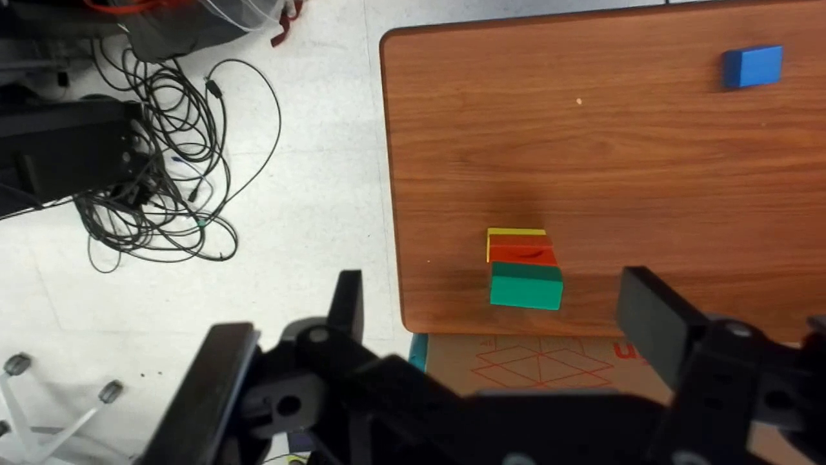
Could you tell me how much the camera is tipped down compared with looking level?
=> about 66 deg
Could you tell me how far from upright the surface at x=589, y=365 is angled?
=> about 7 deg
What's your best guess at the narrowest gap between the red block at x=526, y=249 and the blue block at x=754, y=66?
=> about 211 millimeters
